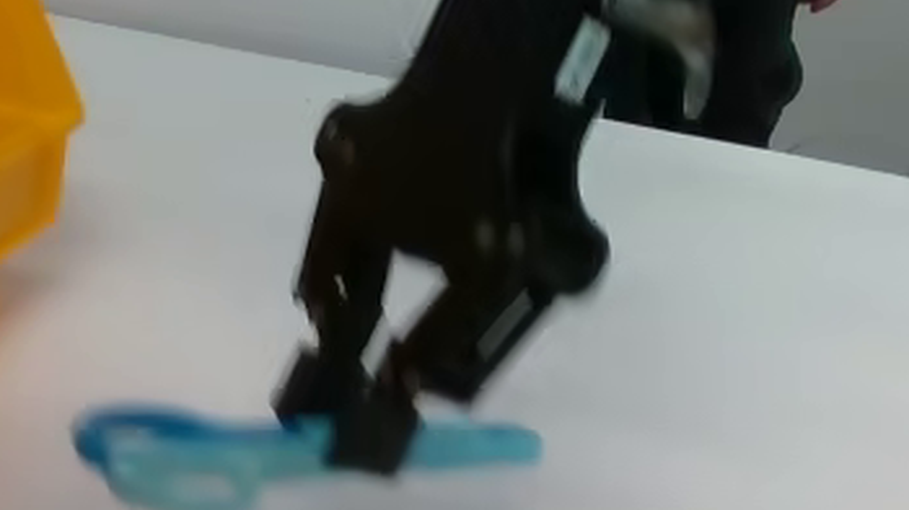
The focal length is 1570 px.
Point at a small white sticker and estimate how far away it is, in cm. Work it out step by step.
Position in the image: (578, 68)
Edge pixels: (564, 100), (599, 25)
Size in pixels = sqrt((599 - 564)^2 + (100 - 25)^2) = 83 px
True size ≈ 1.9 cm
Distance from the camera = focal length * true size / size in pixels = 1570 * 1.9 / 83 = 35.9 cm
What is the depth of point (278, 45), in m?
0.865
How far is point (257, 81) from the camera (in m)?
0.796
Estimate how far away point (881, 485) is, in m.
0.476
